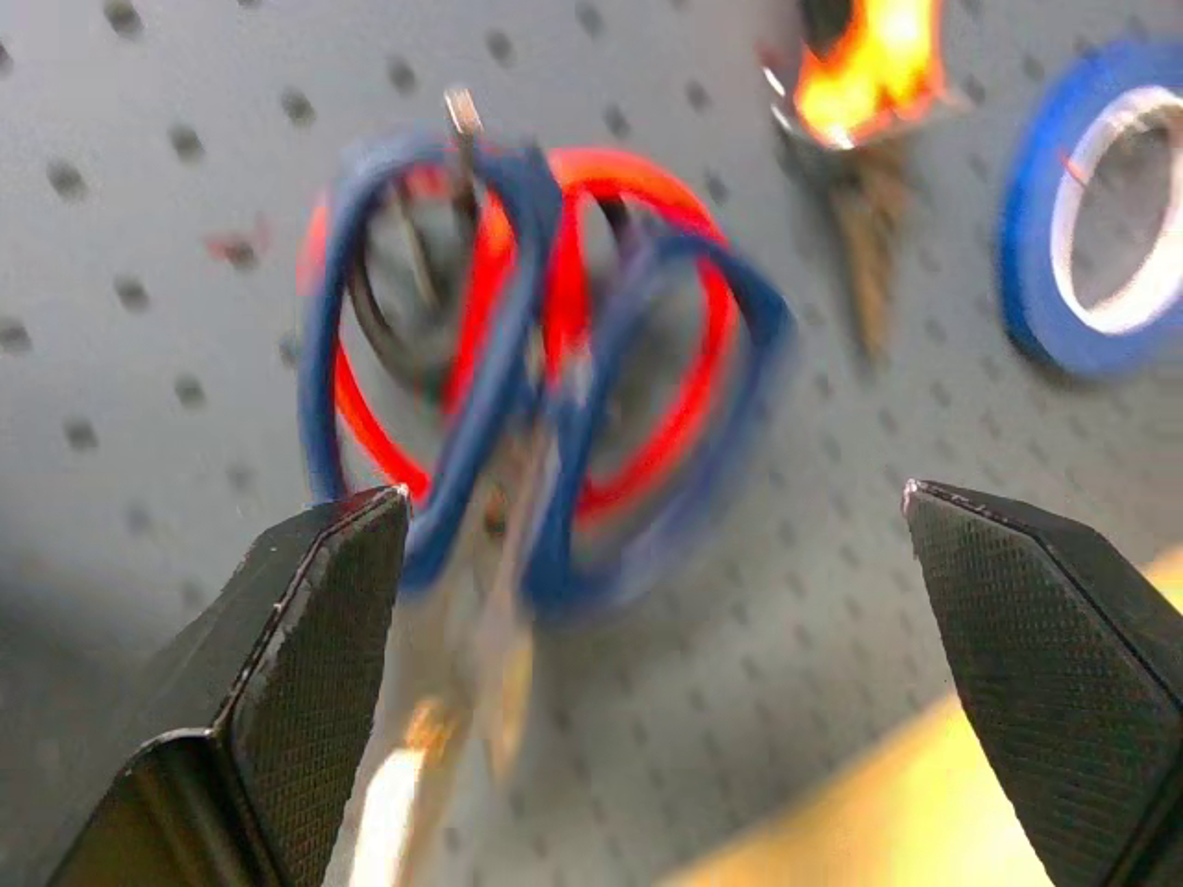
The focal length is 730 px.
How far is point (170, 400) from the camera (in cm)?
16.8
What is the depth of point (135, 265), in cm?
15.7
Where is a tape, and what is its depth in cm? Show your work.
Pixel: (1119, 91)
Endpoints: (1090, 54), (1090, 377)
Size in pixels = 377 - 54 = 323 px
Real size ≈ 11.4 cm
Depth = focal length * real size / size in pixels = 730 * 11.4 / 323 = 25.8 cm
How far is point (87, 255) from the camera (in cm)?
15.3
